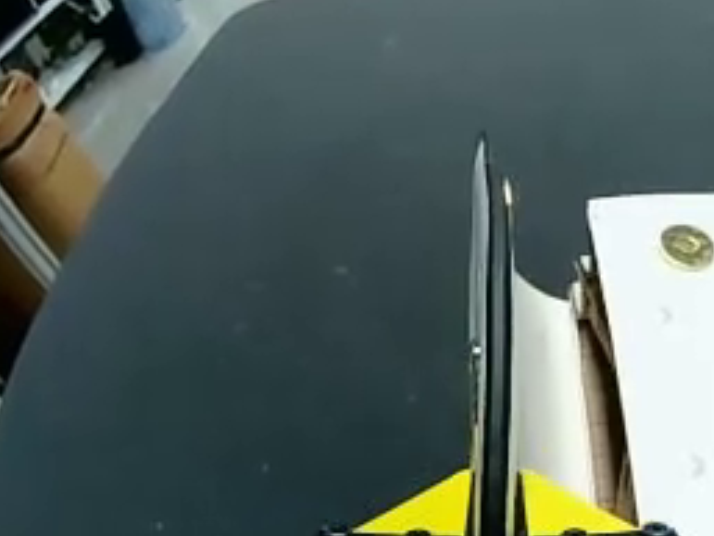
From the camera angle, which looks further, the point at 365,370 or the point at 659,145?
the point at 659,145

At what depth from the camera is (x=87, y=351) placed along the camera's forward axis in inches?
13.25

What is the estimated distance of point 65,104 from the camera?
10.519 feet

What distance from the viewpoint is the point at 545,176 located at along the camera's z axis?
29.8 cm

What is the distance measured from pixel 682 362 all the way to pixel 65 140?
1.01 meters

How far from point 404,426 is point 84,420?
188mm

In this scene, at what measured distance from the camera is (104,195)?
458 mm

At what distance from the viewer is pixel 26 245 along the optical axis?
0.87m

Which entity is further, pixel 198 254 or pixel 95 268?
pixel 95 268

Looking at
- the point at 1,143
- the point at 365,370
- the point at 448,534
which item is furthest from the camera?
the point at 1,143

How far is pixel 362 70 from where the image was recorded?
0.44m

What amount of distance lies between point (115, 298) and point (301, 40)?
11.81 inches

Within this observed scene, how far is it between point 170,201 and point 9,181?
0.62 meters

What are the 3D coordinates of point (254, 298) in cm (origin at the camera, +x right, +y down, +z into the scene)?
(-5.5, 1.6, 31.2)

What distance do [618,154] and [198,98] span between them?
1.231 feet

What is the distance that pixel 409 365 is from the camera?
0.824 feet

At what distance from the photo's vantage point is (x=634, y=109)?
0.31m

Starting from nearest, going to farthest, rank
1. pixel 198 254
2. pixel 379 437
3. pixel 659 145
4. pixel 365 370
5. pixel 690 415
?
pixel 690 415
pixel 379 437
pixel 365 370
pixel 659 145
pixel 198 254

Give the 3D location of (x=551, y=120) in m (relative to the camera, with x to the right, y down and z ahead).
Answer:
(0.113, -0.088, 0.328)

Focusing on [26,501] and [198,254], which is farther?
[198,254]

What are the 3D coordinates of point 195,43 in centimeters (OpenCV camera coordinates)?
(-93.5, -120.8, 300.1)

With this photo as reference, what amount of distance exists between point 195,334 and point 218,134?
0.20 meters

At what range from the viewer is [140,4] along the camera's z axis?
2995 millimetres
